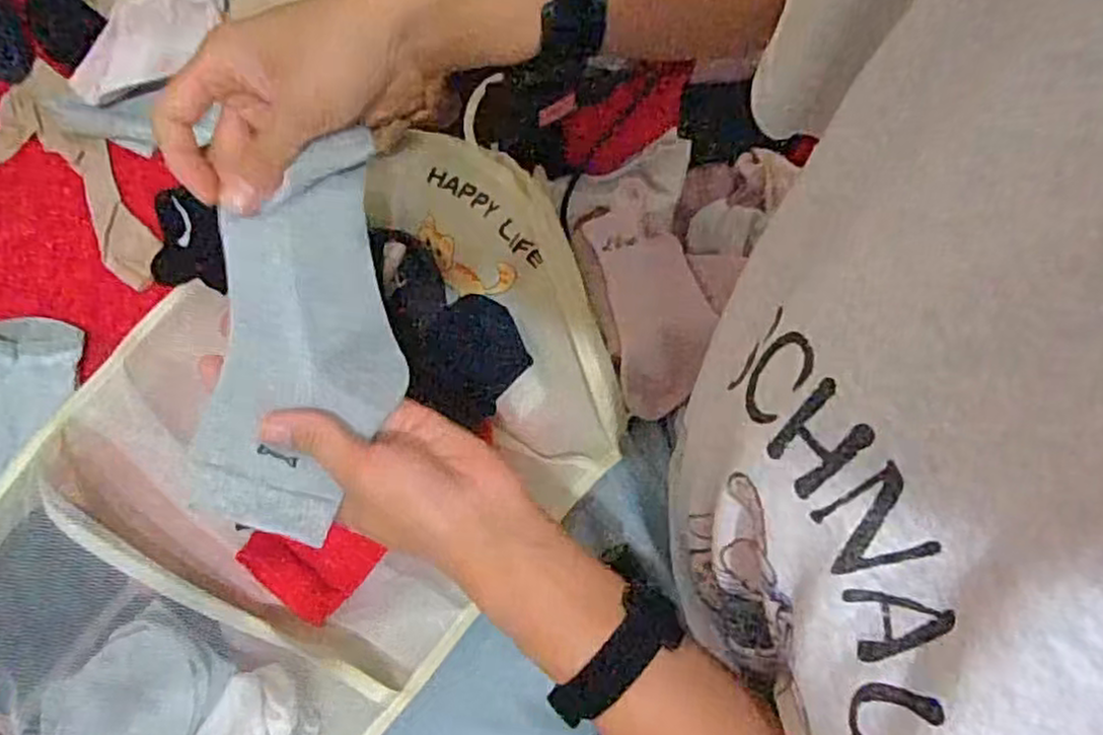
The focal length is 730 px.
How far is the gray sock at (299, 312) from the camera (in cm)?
38.5
